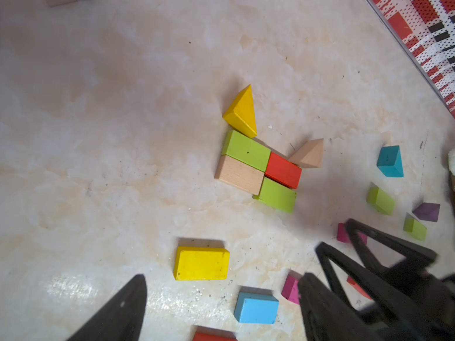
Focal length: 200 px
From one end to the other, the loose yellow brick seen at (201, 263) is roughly 6 cm.
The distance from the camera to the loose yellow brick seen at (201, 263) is 22 cm.
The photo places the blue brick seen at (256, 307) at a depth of 25 cm.
